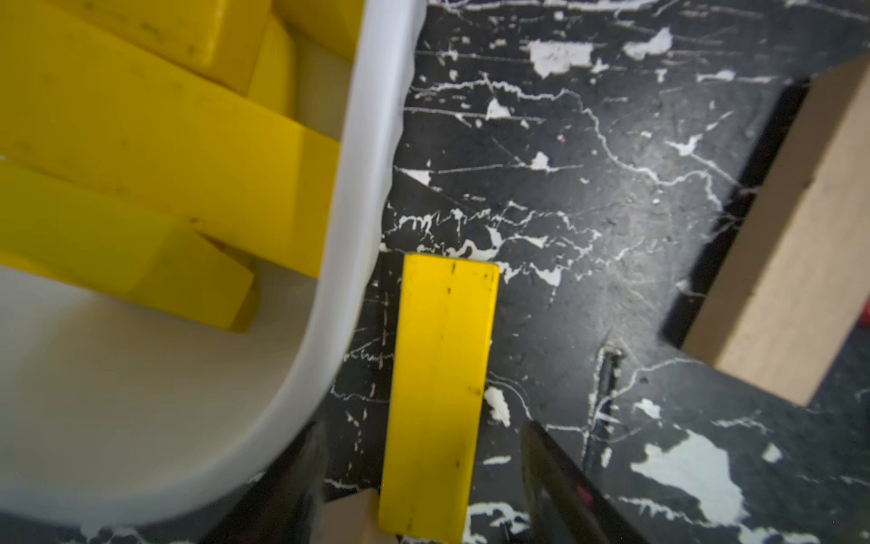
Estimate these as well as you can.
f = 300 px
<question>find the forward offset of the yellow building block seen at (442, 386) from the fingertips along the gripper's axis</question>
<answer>About 8 mm</answer>
